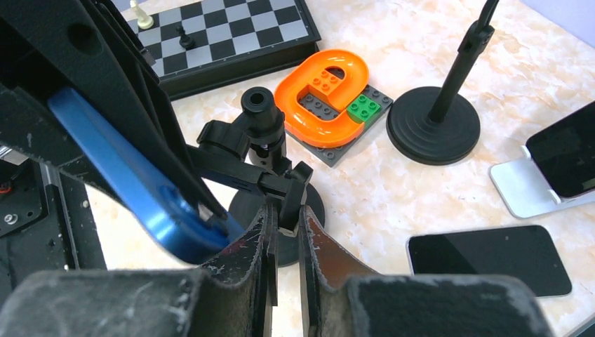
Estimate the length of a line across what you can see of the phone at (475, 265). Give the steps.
Actual size ≈ 14.6 cm
Opposite edges: (413, 270), (560, 259)
Size in pixels = √((560 - 413)² + (270 - 259)²) = 147 px
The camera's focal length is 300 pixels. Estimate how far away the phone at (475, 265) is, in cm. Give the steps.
Depth = focal length · actual size / size in pixels = 300 · 14.6 / 147 = 29.8 cm
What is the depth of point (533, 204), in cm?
33.0
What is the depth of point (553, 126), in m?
0.295
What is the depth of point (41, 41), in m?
0.085
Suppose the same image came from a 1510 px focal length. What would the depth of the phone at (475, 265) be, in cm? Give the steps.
Depth = focal length · actual size / size in pixels = 1510 · 14.6 / 147 = 150.0 cm
